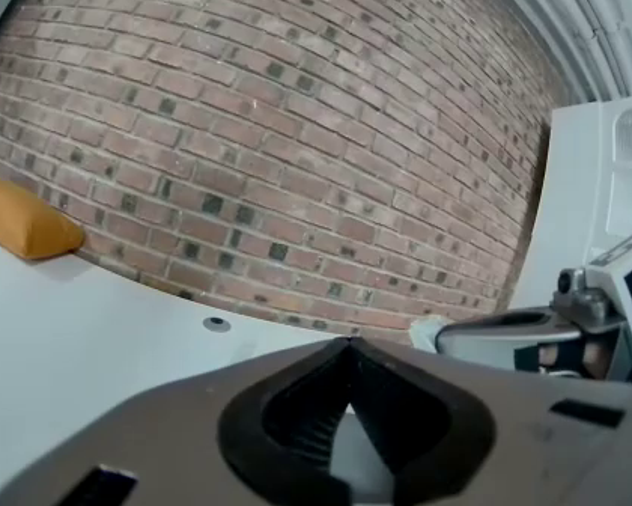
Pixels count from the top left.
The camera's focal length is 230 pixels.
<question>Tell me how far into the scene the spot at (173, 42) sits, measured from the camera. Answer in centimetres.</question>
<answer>36.4 cm</answer>
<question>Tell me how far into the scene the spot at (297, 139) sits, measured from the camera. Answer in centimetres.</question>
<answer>49.3 cm</answer>
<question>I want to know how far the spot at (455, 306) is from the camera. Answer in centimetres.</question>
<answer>75.1 cm</answer>
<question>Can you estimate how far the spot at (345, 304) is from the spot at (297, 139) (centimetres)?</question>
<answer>45.4 cm</answer>
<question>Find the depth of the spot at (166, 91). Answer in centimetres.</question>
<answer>39.7 cm</answer>
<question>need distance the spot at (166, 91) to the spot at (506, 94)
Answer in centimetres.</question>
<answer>117.0 cm</answer>
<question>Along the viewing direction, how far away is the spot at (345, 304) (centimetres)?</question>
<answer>62.9 cm</answer>
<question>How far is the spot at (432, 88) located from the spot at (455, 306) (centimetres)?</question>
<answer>76.5 cm</answer>
